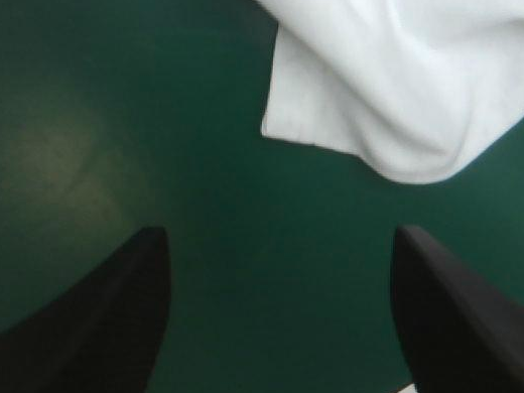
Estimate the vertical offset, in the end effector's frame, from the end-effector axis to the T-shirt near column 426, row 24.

The gripper should go 4.4 cm up.

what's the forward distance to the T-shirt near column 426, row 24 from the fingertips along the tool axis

Still 8.1 cm.

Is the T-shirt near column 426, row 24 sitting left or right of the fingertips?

Should be right.

